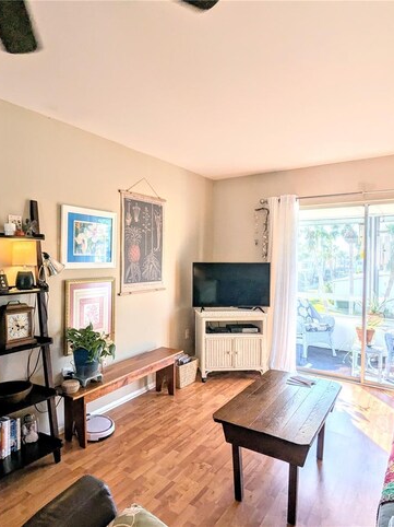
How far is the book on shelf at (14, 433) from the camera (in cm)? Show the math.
Edges: (14, 418), (14, 451)
Physical size: about 22.8 cm
Size in the image = 451 - 418 = 33 px
Focal length: about 340 px
Distance from the camera = focal length * physical size / size in the image = 340 * 22.8 / 33 = 234.9 cm
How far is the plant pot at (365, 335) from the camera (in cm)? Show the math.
Edges: (355, 331), (375, 331)
Physical size: about 23.5 cm
Size in the image = 375 - 355 = 20 px
Distance from the camera = focal length * physical size / size in the image = 340 * 23.5 / 20 = 399.5 cm
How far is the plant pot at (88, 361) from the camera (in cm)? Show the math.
Edges: (83, 348), (83, 378)
Physical size: about 24.2 cm
Size in the image = 378 - 348 = 30 px
Distance from the camera = focal length * physical size / size in the image = 340 * 24.2 / 30 = 274.3 cm
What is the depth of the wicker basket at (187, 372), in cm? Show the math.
Edges: (180, 357), (180, 389)
Physical size: about 35.3 cm
Size in the image = 389 - 357 = 32 px
Distance from the camera = focal length * physical size / size in the image = 340 * 35.3 / 32 = 375.1 cm
